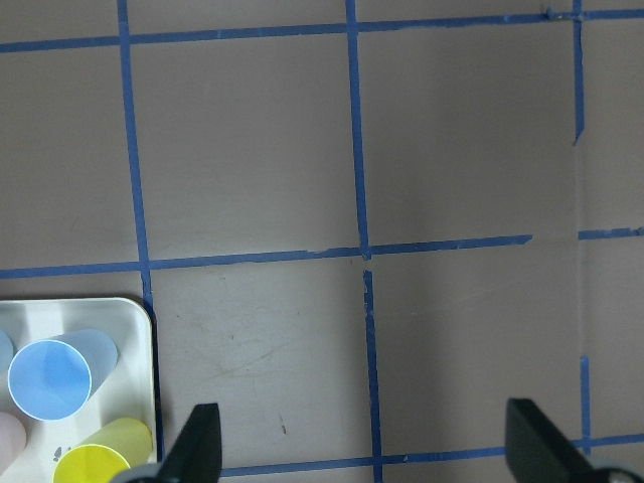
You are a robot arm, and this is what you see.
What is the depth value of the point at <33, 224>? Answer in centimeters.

49.8 cm

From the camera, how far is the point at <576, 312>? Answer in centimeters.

52.4 cm

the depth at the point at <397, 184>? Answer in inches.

20.0 in

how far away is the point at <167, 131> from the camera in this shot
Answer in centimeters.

49.7 cm

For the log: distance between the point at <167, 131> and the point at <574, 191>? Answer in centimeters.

44.8 cm

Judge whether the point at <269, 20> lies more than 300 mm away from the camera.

Yes

